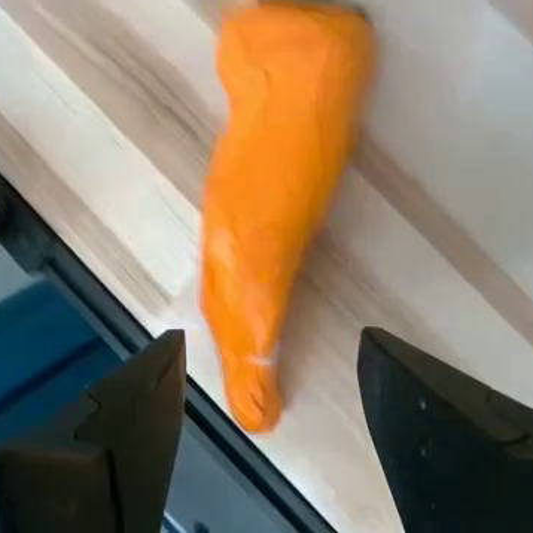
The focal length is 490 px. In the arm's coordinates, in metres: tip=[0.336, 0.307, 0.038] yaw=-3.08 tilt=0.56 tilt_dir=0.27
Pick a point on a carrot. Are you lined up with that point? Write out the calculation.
Carrot: pixel (297, 48)
Going straight down, the gripper lands at: (332, 281)
Error right in the image ≈ -0.003 m
Error up in the image ≈ 0.062 m
Image right, in the arm's axes = (cos(yaw), sin(yaw)) = (cos(-3.08), sin(-3.08)) = (-0.998, -0.062)
Image up, in the arm's axes = (-sin(yaw), cos(yaw)) = (0.062, -0.998)
Move = error right · image right + error up · image up = -0.003 · (-0.998, -0.062) + 0.062 · (0.062, -0.998) = (0.007, -0.062) m
New position = tip + move = (0.336, 0.307) + (0.007, -0.062) = (0.343, 0.245) m
Length of the move = √(0.007² + (-0.062)²) = 0.062 m
Lined up (within 0.02 m)? 0.062 ≥ 0.02, so no
